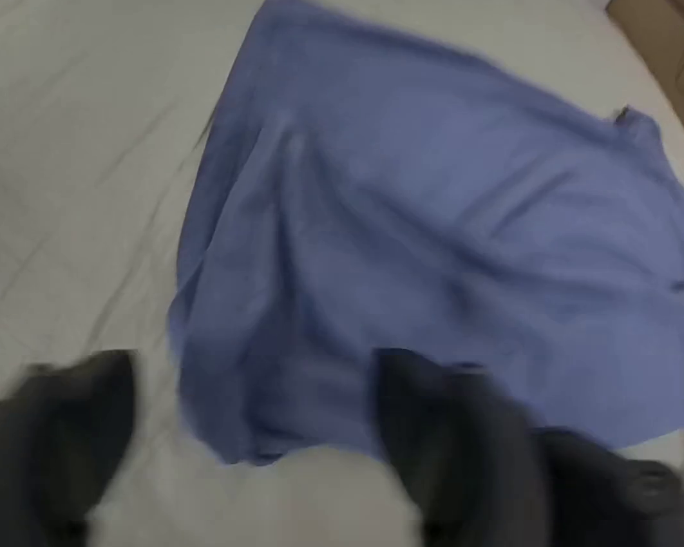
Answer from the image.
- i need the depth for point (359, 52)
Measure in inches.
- roughly 10.2 inches
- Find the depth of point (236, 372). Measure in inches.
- roughly 6.1 inches
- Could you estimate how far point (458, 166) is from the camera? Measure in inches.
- roughly 9.6 inches
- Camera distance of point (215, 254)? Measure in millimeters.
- roughly 167 millimeters
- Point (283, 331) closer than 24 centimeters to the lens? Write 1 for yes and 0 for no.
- 1
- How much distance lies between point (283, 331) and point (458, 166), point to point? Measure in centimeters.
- roughly 16.5 centimeters
